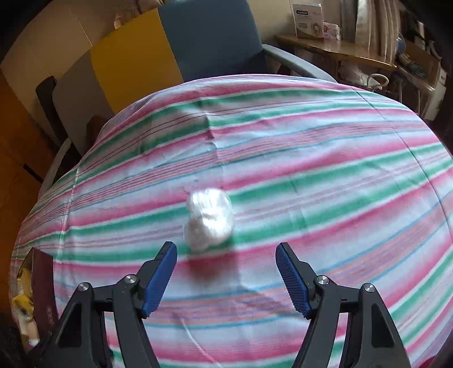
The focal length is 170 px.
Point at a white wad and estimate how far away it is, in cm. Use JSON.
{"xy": [209, 219], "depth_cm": 14.4}
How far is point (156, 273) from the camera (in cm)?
7.9
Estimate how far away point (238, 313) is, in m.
0.130
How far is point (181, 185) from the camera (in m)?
0.217
